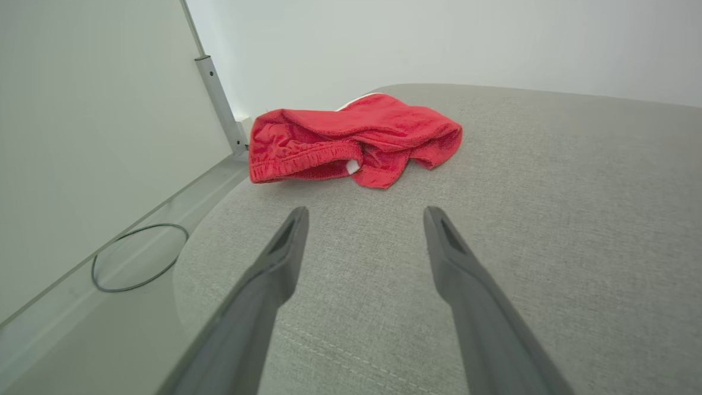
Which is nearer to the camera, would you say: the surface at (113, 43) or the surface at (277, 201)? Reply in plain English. The surface at (277, 201), it seems.
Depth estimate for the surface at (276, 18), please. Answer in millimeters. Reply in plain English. Roughly 736 mm from the viewpoint.
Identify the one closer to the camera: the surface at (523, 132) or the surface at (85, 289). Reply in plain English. The surface at (523, 132) is nearer.
